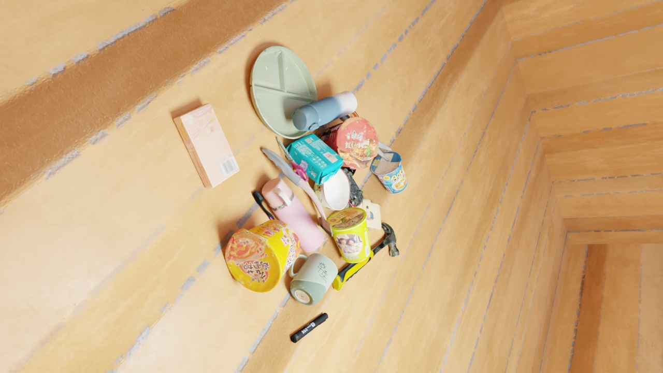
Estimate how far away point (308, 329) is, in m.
1.172
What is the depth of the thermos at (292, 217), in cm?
112.3
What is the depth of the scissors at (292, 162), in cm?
115.2
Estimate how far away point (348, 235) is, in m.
1.226
